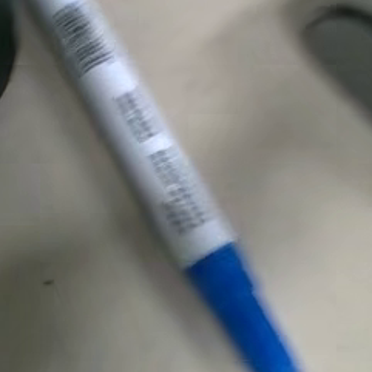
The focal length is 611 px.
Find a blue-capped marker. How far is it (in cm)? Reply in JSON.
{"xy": [142, 161], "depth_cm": 14.7}
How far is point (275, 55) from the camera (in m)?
0.167
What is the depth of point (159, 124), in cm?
14.9
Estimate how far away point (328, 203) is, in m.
0.152
